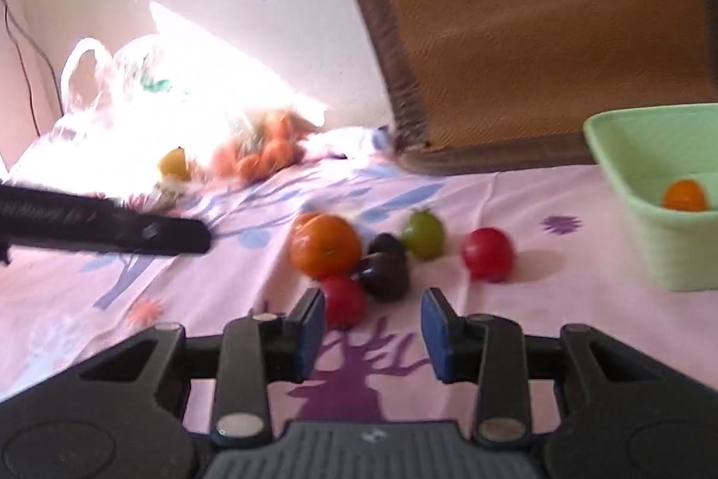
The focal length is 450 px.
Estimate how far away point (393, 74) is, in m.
0.475
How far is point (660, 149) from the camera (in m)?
0.285
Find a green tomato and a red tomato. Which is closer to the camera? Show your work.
Green tomato: at (422, 234), depth ≈ 26.7 cm
Red tomato: at (488, 253), depth ≈ 23.1 cm
Depths: 23.1 < 26.7
Closer to the camera: red tomato
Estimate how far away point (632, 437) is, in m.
0.049
